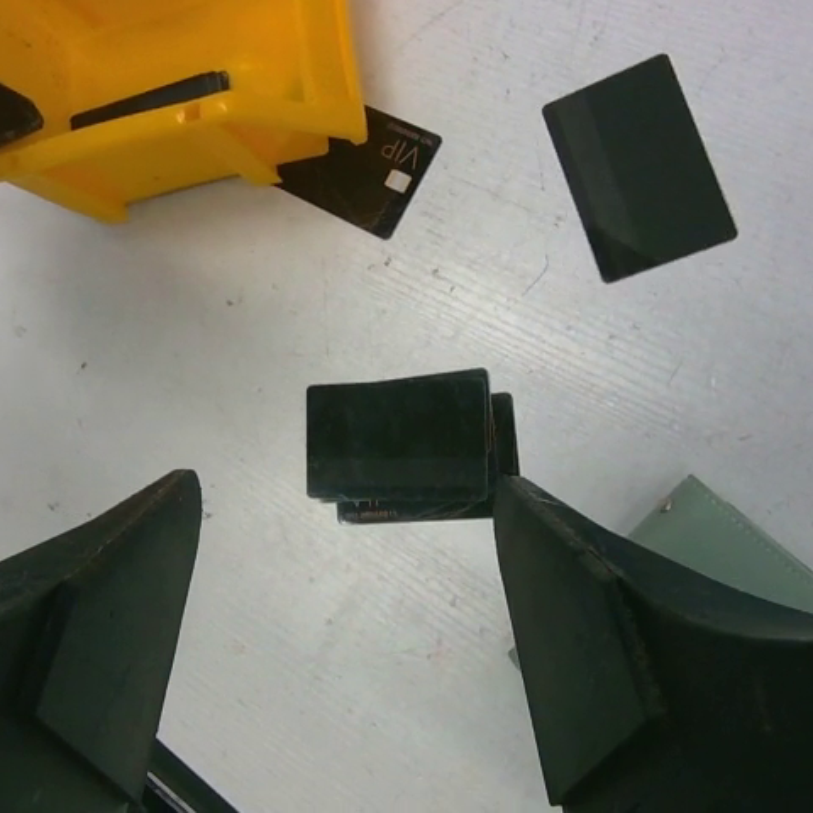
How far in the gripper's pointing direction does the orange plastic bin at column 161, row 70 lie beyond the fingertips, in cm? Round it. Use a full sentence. The axial distance from the jaws to the orange plastic bin at column 161, row 70 is 28 centimeters.
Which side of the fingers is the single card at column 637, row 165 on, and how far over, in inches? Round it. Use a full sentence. For the fingers to line up with the single card at column 637, row 165, the hand should shift 5 inches right.
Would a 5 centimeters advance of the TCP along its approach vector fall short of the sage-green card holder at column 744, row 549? no
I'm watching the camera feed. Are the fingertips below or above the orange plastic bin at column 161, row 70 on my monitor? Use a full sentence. In the picture, the fingertips are below the orange plastic bin at column 161, row 70.
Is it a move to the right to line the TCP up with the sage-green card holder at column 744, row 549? yes
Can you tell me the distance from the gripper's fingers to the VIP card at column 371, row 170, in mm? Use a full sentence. Right now, the VIP card at column 371, row 170 is 213 millimeters from the gripper tips.
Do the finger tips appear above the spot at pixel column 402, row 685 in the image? Yes.
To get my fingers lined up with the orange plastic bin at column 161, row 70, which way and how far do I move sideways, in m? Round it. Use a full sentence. Lining my fingers up with the orange plastic bin at column 161, row 70 takes a sideways move of 0.10 meters left.
